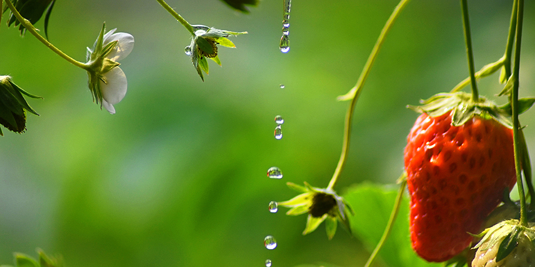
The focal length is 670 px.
- the white flower actual length (inches): 0.8
- the white flower near 108,67 ↔ the flower petal near 114,86 distance (inches): 0.2
